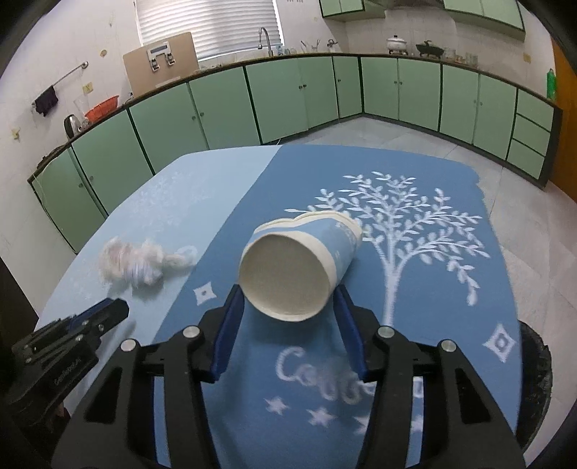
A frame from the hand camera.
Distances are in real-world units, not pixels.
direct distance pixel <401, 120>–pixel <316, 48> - 1.28 metres.
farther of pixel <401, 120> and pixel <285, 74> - Pixel <401, 120>.
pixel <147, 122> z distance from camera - 1.07 metres.
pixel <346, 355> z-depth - 0.12 metres.
